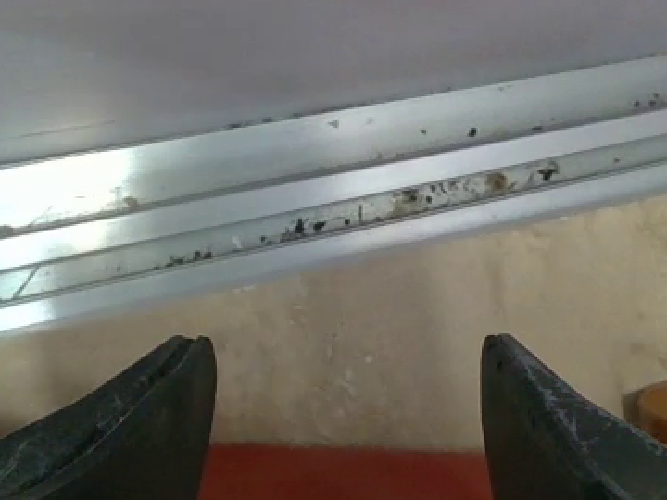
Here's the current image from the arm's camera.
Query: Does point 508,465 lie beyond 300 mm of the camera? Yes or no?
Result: no
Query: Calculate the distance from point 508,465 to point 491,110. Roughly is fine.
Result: 190 mm
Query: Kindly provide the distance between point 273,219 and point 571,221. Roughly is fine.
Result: 95 mm
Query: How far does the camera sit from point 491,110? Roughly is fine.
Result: 285 mm
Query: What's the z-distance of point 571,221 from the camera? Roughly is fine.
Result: 250 mm
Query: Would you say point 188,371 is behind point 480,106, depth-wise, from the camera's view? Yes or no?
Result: no
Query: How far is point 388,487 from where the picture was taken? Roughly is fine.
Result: 232 mm
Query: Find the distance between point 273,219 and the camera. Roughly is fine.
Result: 253 mm
